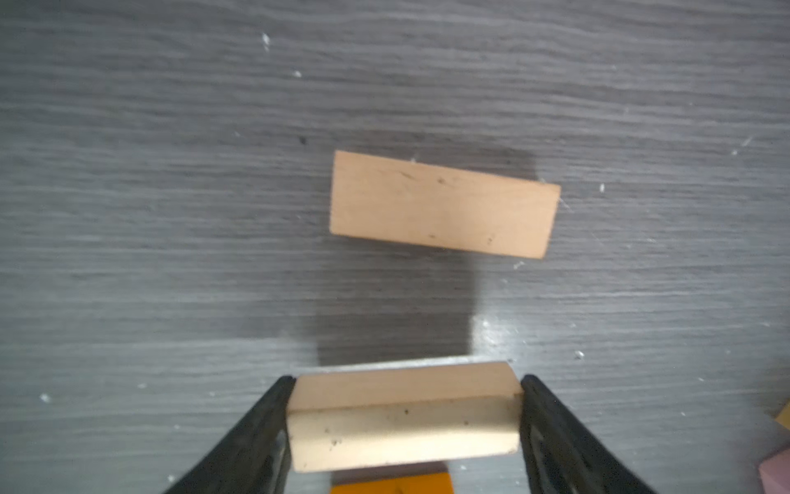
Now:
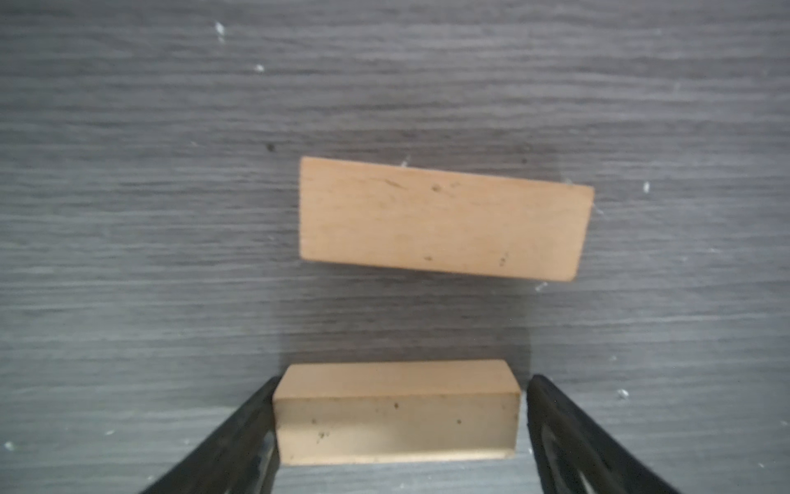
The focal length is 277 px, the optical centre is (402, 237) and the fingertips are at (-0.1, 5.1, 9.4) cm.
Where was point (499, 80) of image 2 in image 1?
[492, 97]
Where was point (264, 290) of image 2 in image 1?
[290, 262]
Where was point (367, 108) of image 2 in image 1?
[385, 113]
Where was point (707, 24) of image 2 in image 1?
[649, 63]
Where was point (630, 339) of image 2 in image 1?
[587, 310]
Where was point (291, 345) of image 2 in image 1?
[310, 309]
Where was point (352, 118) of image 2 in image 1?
[372, 120]
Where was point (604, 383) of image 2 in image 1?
[565, 346]
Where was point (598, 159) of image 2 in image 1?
[566, 163]
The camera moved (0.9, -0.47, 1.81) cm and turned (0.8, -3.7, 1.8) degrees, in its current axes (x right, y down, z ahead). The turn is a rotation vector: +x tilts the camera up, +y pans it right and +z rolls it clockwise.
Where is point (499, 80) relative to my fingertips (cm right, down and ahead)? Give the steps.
In image 1: (492, 97)
Lens distortion: small
With the camera's turn undone = (492, 97) rotated by (-0.8, 3.7, -1.8) degrees = (507, 96)
Parallax in y = 96 - 80 = 16 px
Pixels from centre = 96 - 237 = -141 px
Depth = (focal length × move down - pixels from centre × move ahead) / parallax = (277 × (-0.47) - (-141) × 1.81) / 16 = (-130.19 - (-255.21)) / 16 = 125.02 / 16 = 7.8 cm
Right of the camera ≈ 2.7 cm
Down from the camera ≈ -4.1 cm
Offset = (right, down, depth) - fingertips = (2.7, -4.1, 7.8) - (-0.1, 5.1, 9.4) = (2.8, -9.2, -1.6) cm
Would closing now pinch that exact spot? no
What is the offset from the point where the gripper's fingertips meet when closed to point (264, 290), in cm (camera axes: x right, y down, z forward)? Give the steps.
In image 1: (290, 262)
Lens distortion: small
With the camera's turn undone = (290, 262) rotated by (-0.8, 3.7, -1.8) degrees = (311, 268)
Parallax in x = 311 - 264 = 47 px
Pixels from centre = 311 - 402 = -91 px
Depth = (focal length × move right - pixels from centre × move ahead) / parallax = (277 × 0.9 - (-91) × 1.81) / 47 = (249.3 - (-164.71)) / 47 = 414.01 / 47 = 8.8 cm
Right of the camera = (x - centre x) × depth / focal length = (264 - 402) × 8.8 / 277 = -4.4 cm
Down from the camera = (y - centre y) × depth / focal length = (290 - 237) × 8.8 / 277 = 1.7 cm
Offset = (right, down, depth) - fingertips = (-4.4, 1.7, 8.8) - (-0.1, 5.1, 9.4) = (-4.3, -3.4, -0.6) cm
Would closing now pinch that exact spot? no
